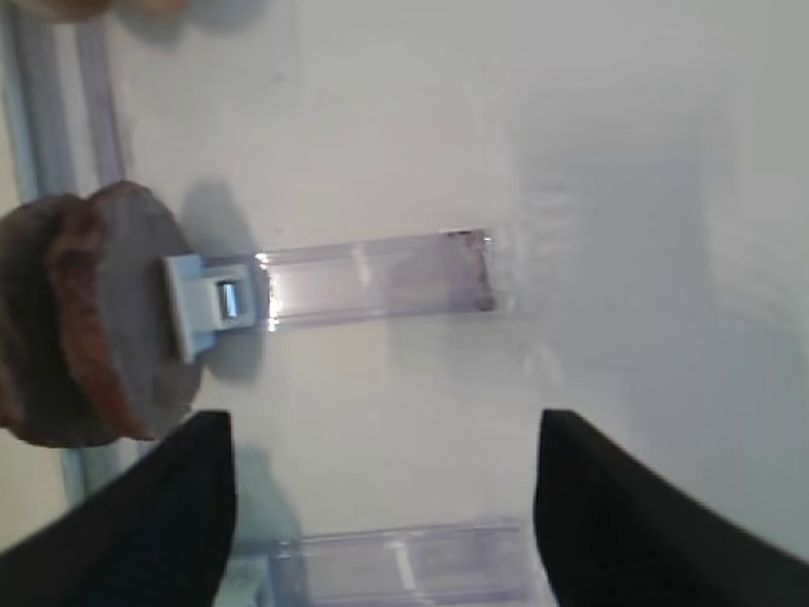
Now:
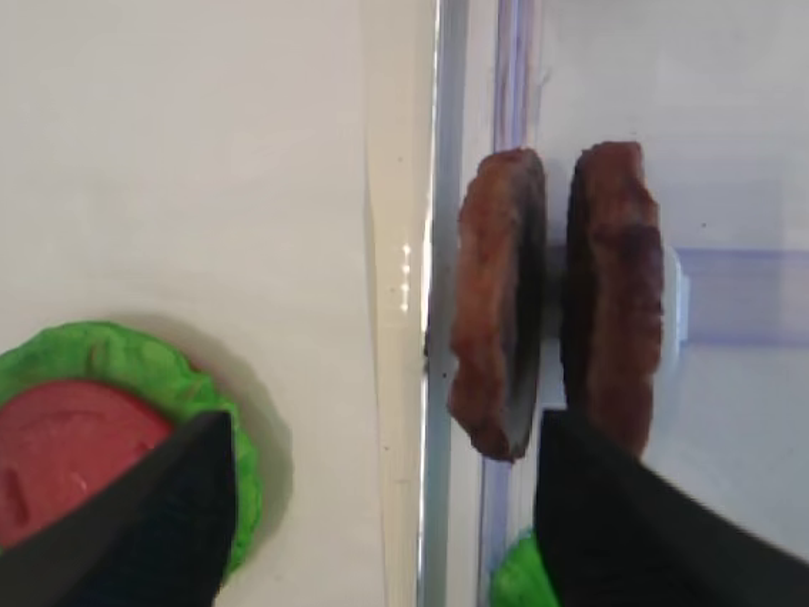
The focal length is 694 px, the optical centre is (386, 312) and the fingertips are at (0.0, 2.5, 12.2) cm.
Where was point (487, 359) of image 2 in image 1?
out of view
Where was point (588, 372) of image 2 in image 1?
[68, 367]
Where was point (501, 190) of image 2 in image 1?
out of view
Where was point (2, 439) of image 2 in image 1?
out of view
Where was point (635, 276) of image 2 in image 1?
[68, 290]
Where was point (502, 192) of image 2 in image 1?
out of view
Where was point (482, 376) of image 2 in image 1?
out of view
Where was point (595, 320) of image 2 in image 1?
[60, 327]
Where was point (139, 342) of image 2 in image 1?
out of view
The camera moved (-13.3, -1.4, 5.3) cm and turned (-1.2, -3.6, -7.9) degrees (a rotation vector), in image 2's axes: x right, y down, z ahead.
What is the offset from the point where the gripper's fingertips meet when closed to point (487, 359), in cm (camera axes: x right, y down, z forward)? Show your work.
In image 1: out of view, so can't triangulate
Depth by eye: about 16.9 cm
Right of the camera = (x - centre x) * depth / focal length = (487 - 386) * 16.9 / 694 = 2.5 cm
Down from the camera = (y - centre y) * depth / focal length = (359 - 312) * 16.9 / 694 = 1.1 cm
Offset = (right, down, depth) - fingertips = (2.5, 1.1, 16.9) - (0.0, 2.5, 12.2) = (2.5, -1.4, 4.7) cm
Is that point where the fingertips would close? no
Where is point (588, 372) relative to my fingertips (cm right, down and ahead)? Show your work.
In image 1: (68, 367)
Lens distortion: small
Corrected for the turn = (68, 367) rotated by (1.2, 3.6, 7.9) degrees = (116, 311)
Parallax in x = 116 - 588 = -472 px
Pixels from centre = 116 - 386 = -270 px
Depth = (focal length * move right - pixels from centre * move ahead) / parallax = (694 * (-13.3) - (-270) * 5.3) / (-472) = (-9230.2 - (-1431)) / (-472) = -7799.2 / (-472) = 16.5 cm
Right of the camera = (x - centre x) * depth / focal length = (588 - 386) * 16.5 / 694 = 4.8 cm
Down from the camera = (y - centre y) * depth / focal length = (372 - 312) * 16.5 / 694 = 1.4 cm
Offset = (right, down, depth) - fingertips = (4.8, 1.4, 16.5) - (0.0, 2.5, 12.2) = (4.8, -1.1, 4.3) cm
Is that point where the fingertips would close? no
